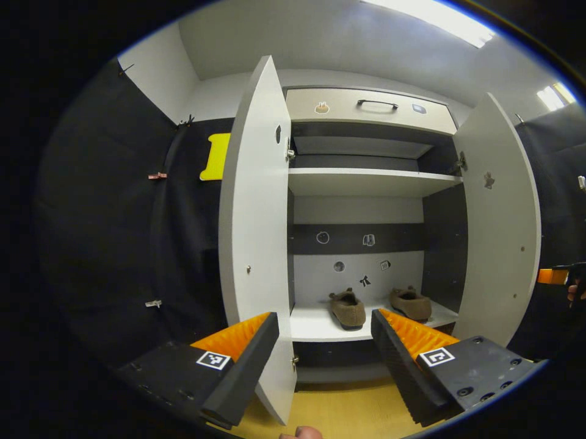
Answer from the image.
[request] Which lies at the greater depth: pixel (381, 288) or the handle located at (377, 103)?
[reply] Pixel (381, 288)
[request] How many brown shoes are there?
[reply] There are two brown shoes.
[request] Distance of pixel (306, 214) from the lens? Give it in inches.
[reply] About 27.6 inches
[request] How far does the handle located at (377, 103) sit from pixel (306, 214)? Give it in inches.
[reply] About 19.3 inches
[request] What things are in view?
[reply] A white cabinet with doors and a drawer, brown shoes, a yellow object on the dark wall covering, ceiling lights and a gripper with orange fingers.
[request] For this image, is the camera closer to pixel (426, 175) or not, when compared with pixel (181, 333)? Answer yes or no.
[reply] Yes
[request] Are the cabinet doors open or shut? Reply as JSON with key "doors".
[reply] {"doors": "open"}
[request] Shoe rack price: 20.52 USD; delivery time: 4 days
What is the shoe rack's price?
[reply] 20.52 USD
